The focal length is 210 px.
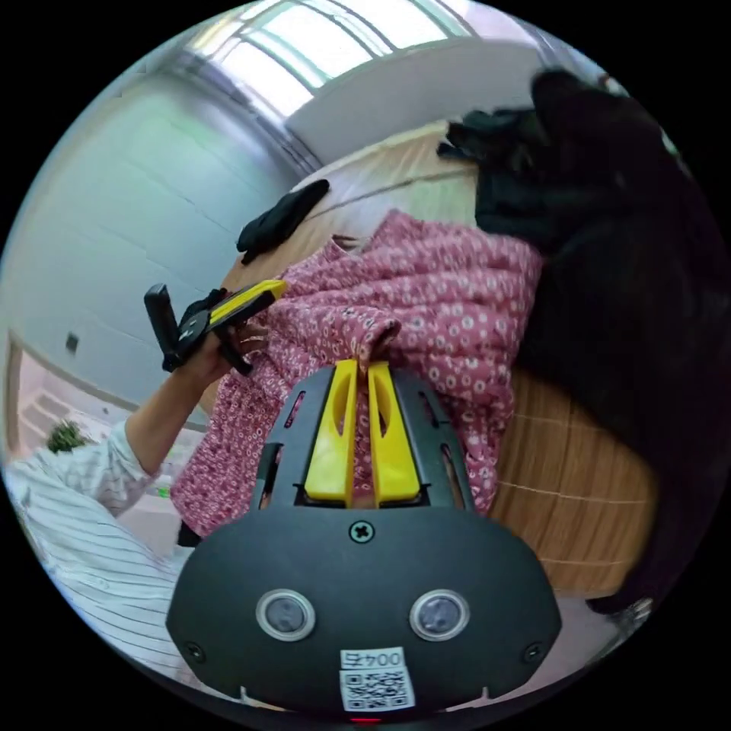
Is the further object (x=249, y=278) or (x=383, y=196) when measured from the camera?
(x=249, y=278)

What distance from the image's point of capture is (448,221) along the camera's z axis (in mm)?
356

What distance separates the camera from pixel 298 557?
0.04m

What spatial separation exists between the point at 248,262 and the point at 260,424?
42.45 inches

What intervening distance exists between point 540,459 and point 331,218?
0.86 m

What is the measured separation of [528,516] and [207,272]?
2.43 meters

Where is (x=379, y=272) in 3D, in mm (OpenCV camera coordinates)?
(17, -145, 284)

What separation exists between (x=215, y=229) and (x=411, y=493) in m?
2.46

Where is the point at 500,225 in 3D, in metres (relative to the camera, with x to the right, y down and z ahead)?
(0.236, -0.261, 0.279)

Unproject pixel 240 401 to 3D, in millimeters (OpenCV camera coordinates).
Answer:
(-292, 64, 434)

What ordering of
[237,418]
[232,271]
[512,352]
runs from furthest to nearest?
1. [232,271]
2. [237,418]
3. [512,352]

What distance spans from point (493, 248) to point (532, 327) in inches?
4.21

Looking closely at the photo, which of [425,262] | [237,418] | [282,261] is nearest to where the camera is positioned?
[425,262]

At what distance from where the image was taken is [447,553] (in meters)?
0.04

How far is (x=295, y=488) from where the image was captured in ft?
0.20

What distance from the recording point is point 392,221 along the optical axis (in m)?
0.35

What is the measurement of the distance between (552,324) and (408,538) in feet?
0.92

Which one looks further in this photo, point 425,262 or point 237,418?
point 237,418

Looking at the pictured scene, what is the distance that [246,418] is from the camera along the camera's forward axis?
0.39 metres

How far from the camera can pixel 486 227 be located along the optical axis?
0.30m

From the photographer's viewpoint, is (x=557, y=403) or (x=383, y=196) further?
(x=383, y=196)

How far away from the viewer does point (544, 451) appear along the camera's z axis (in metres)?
0.18

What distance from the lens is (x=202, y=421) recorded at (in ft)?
6.32
